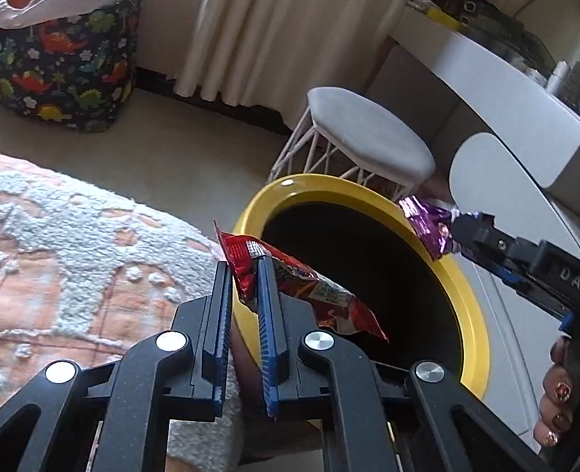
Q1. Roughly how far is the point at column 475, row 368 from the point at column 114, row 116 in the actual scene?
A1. about 1199 millimetres

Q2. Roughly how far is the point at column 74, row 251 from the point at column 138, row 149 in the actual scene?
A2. about 940 millimetres

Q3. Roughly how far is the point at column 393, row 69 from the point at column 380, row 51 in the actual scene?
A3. about 90 millimetres

